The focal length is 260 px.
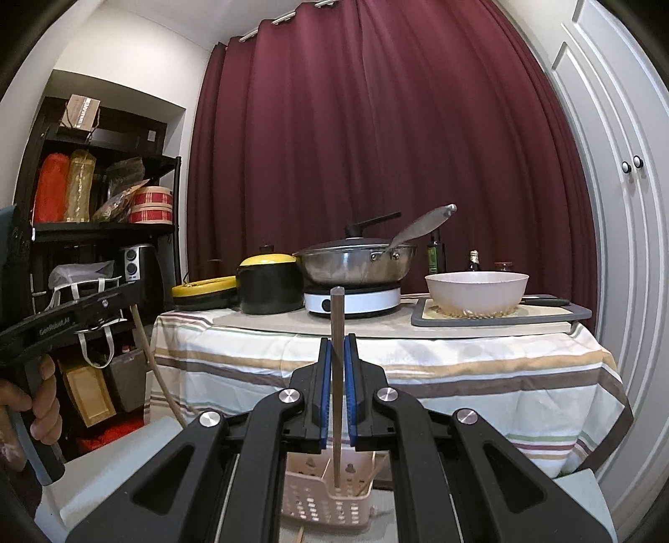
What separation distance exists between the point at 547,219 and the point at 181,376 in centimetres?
129.9

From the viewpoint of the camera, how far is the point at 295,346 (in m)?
0.527

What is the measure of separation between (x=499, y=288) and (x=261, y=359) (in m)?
0.499

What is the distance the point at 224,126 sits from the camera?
1.082 m

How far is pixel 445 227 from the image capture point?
849 millimetres

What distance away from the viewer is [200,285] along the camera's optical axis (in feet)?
2.527

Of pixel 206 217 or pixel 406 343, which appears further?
pixel 206 217

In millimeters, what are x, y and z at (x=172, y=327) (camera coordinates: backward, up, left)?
(-723, -155, 556)

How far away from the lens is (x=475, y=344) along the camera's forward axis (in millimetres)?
396

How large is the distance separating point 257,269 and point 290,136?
2.311 ft

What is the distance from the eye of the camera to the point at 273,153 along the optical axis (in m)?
1.056

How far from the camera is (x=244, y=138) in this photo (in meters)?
1.092

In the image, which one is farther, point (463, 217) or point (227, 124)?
point (227, 124)

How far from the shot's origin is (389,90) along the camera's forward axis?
81.6cm

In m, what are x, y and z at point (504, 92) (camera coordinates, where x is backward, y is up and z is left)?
(-0.622, 0.731, -0.647)

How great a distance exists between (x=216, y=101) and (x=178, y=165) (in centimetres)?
47.7
